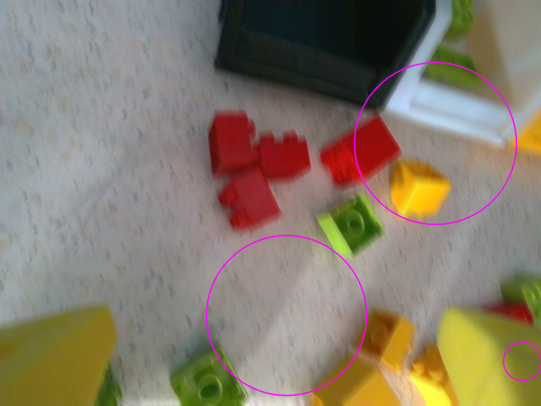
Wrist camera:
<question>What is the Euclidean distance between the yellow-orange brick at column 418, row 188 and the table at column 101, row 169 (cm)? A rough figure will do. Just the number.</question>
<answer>21</answer>
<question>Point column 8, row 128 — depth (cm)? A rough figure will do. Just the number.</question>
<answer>18</answer>
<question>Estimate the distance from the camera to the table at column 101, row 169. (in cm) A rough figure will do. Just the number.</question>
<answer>20</answer>
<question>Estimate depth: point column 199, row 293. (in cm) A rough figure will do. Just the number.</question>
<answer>20</answer>
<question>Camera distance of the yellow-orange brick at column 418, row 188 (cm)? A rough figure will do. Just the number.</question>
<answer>24</answer>
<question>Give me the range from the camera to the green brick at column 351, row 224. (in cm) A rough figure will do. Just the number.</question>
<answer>23</answer>
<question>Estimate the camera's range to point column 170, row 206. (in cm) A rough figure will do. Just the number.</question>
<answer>21</answer>
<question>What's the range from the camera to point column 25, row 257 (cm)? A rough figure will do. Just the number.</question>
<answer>18</answer>
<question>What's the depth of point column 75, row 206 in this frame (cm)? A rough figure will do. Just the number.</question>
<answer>19</answer>
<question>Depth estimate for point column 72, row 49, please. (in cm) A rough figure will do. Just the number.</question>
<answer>20</answer>
